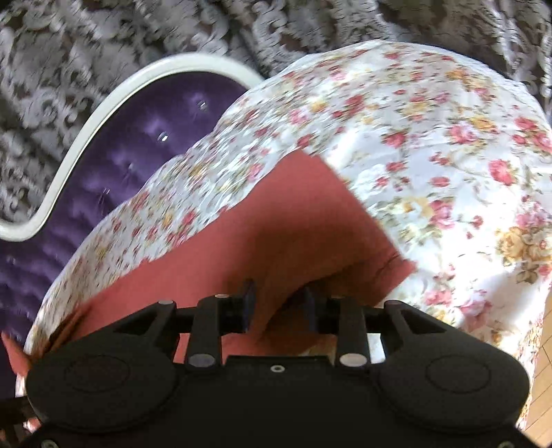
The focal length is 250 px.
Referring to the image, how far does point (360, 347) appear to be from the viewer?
62 mm

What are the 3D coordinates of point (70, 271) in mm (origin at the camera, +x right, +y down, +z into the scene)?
(-530, 122, 490)

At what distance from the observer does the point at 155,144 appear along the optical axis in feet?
1.614

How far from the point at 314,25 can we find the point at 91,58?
0.546m

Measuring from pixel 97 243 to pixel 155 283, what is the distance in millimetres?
334

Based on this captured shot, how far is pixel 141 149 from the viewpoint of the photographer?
48.5 cm

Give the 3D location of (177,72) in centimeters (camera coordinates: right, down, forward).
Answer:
(-21.6, -32.4, 44.9)

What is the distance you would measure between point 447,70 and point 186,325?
1.324ft

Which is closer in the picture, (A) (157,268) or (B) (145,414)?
(B) (145,414)

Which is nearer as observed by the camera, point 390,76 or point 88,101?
point 390,76

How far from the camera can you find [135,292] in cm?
27.6

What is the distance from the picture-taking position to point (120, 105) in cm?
44.0

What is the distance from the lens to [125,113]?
1.462ft

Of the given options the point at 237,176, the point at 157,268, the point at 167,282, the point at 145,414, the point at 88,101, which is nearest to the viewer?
the point at 145,414

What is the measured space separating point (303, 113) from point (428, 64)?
0.216 meters

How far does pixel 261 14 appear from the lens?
431 millimetres

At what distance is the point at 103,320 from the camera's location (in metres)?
0.278

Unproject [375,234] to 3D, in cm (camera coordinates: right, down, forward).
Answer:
(6.7, 0.7, 17.0)

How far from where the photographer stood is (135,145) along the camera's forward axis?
47.8 cm

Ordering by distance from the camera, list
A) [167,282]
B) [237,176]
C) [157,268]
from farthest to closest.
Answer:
[237,176], [157,268], [167,282]

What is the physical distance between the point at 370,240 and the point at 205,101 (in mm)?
470

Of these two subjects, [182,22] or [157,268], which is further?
[182,22]

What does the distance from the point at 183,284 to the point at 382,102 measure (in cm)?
30.4
